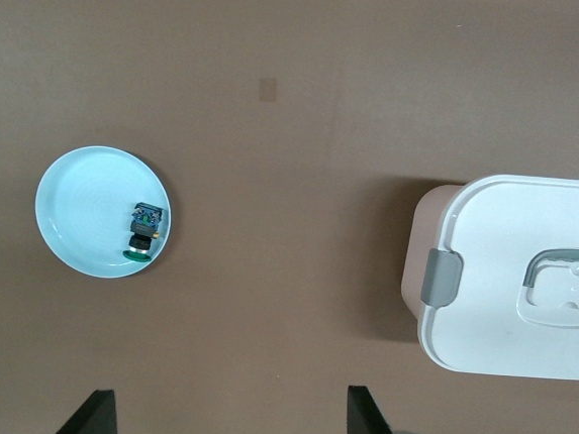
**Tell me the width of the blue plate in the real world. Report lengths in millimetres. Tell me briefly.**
From the image, the width of the blue plate is estimated at 184 mm.

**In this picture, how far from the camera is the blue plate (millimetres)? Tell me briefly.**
In camera coordinates, the blue plate has a depth of 551 mm.

